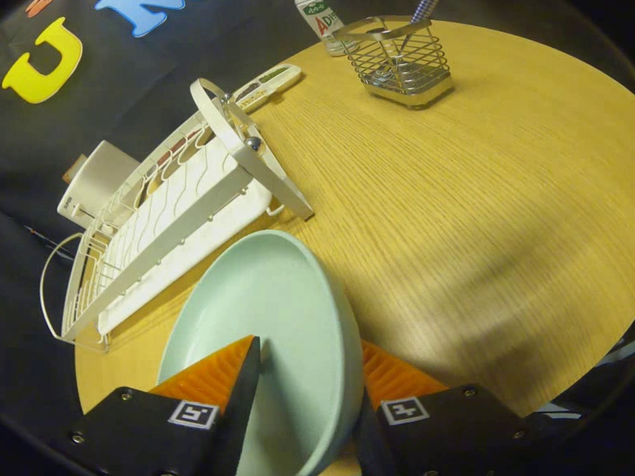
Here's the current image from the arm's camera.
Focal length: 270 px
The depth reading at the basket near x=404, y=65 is 0.191 metres.
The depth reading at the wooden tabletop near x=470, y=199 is 0.162 metres.
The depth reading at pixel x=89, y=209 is 0.380 metres.
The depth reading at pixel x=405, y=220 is 0.181 metres.
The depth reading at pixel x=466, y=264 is 0.142 metres.
